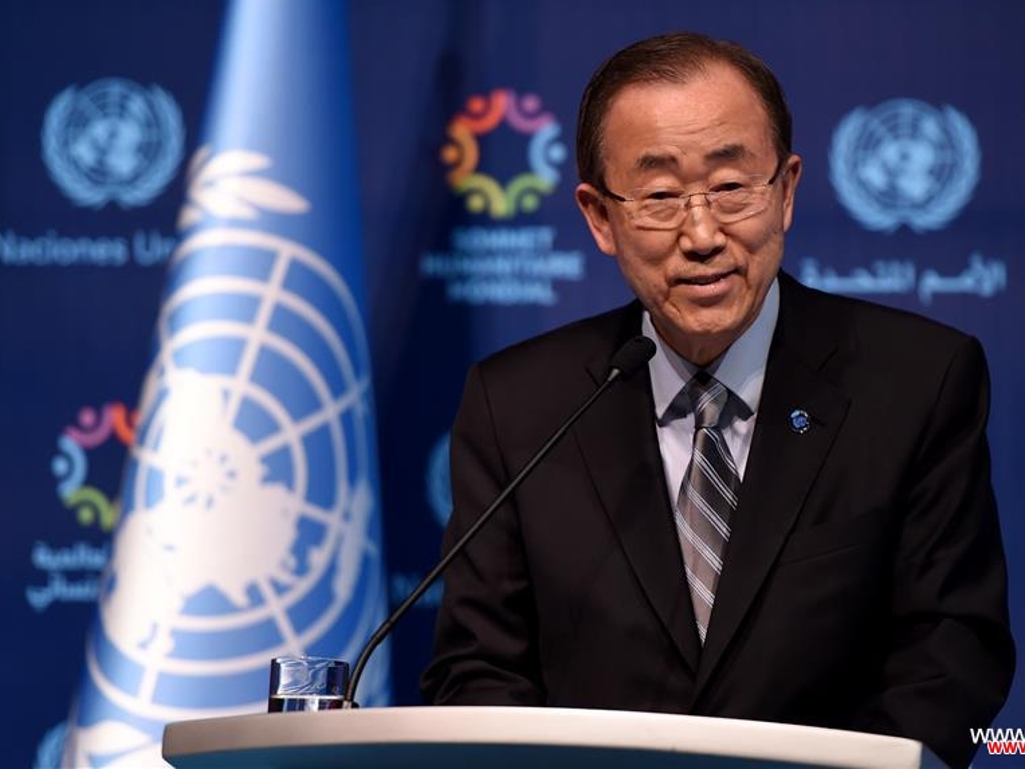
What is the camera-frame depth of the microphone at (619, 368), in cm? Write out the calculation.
Opposite edges: (647, 337), (346, 690)
Physical size across the line of sight ≈ 33.9 cm
Size in the image = √((647 − 346)² + (690 − 337)²) = 464 px
Focal length ≈ 7450 px
Distance from the camera = focal length × physical size / size in the image = 7450 × 33.9 / 464 = 544.3 cm
